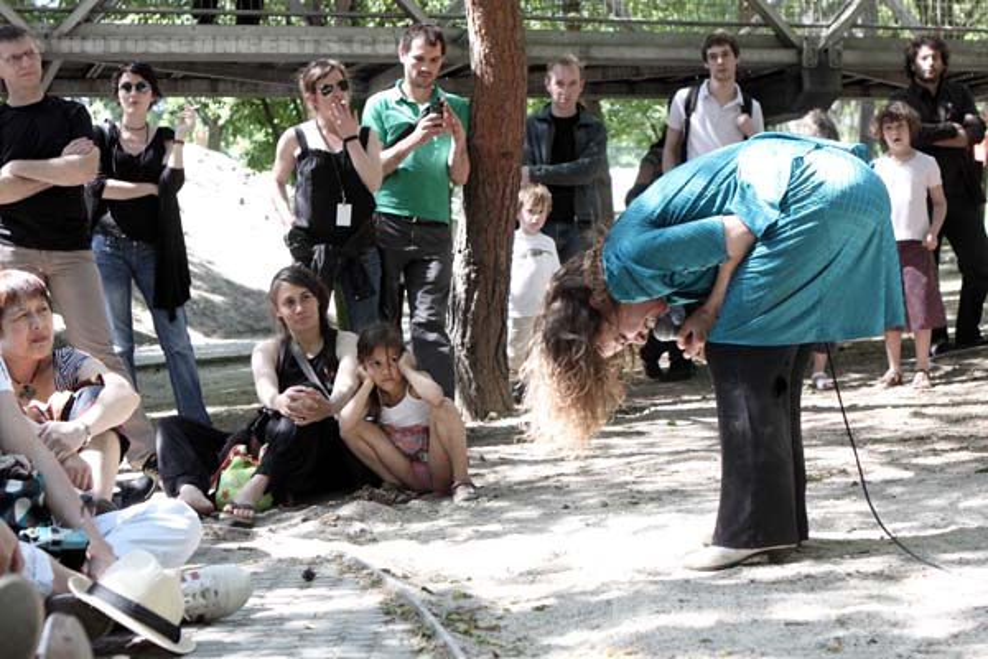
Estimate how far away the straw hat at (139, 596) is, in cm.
665.4
